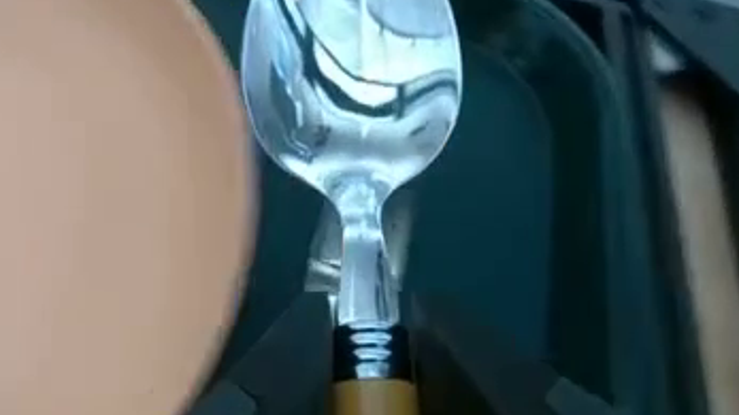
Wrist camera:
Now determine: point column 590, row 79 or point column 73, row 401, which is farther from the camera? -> Comparing point column 590, row 79 with point column 73, row 401, the object at greater depth is point column 590, row 79.
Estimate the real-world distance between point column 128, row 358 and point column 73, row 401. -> Point column 128, row 358 and point column 73, row 401 are 0.015 meters apart.
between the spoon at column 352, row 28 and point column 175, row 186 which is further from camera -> Of the spoon at column 352, row 28 and point column 175, row 186, the one with the larger depth is point column 175, row 186.
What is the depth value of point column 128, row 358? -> The distance from the camera to point column 128, row 358 is 0.156 meters.
